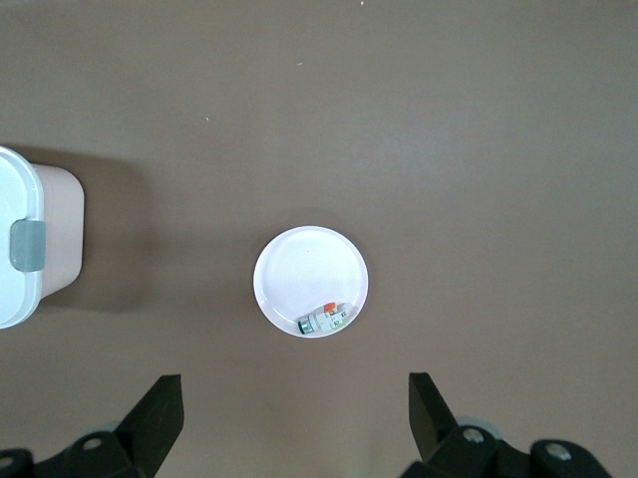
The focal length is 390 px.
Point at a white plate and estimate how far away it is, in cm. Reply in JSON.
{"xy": [298, 274], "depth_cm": 63.0}
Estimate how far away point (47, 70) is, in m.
0.599
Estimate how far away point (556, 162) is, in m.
0.602
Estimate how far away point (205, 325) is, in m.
0.650
